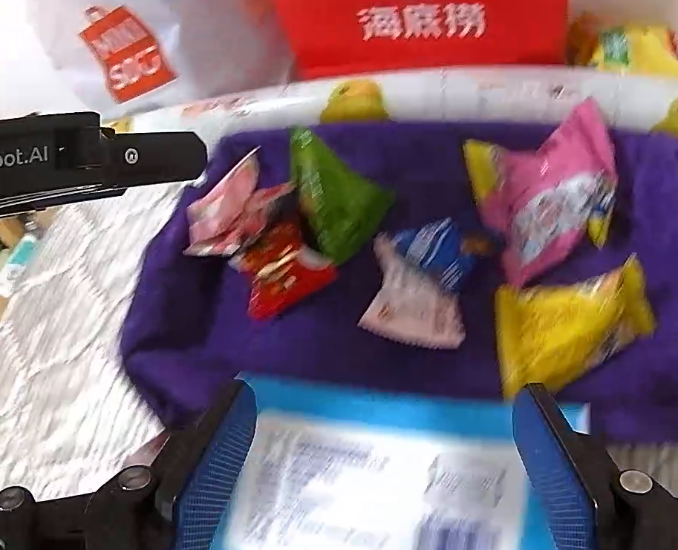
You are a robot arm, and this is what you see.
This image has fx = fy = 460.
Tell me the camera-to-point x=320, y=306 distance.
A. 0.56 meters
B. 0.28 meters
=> B. 0.28 meters
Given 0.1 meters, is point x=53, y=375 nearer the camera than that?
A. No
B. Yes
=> A. No
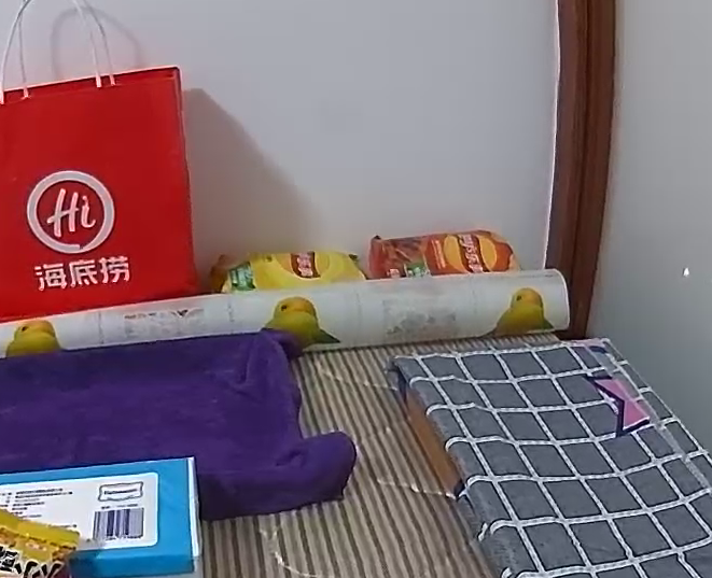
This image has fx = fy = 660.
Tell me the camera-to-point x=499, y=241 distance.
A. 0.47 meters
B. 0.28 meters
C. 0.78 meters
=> C. 0.78 meters
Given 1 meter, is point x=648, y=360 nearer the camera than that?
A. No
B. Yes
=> B. Yes
